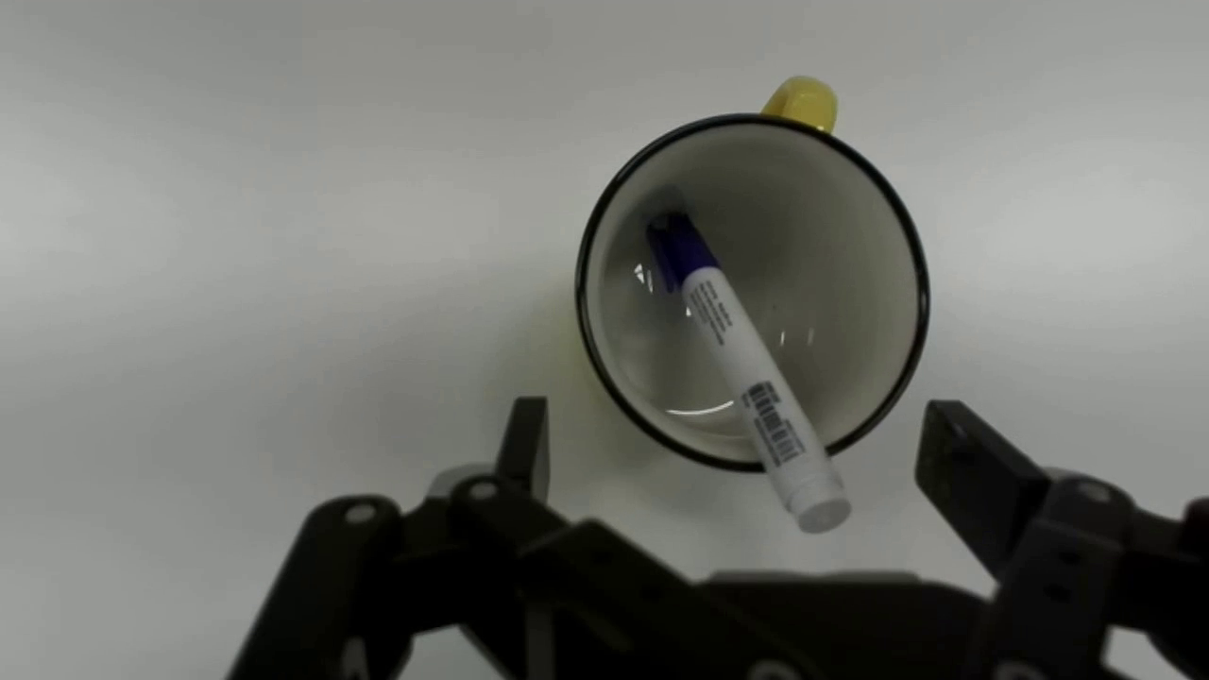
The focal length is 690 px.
Q: Please tell me the depth of the white marker as seen from the camera. (in cm) Leave out the unit.
A: 18.4
Q: Let me know the depth of the yellow mug. (in cm) Leave out the unit.
A: 20.8
Q: Quick check: width of the white marker (cm)? Leave out the unit.
A: 1.4
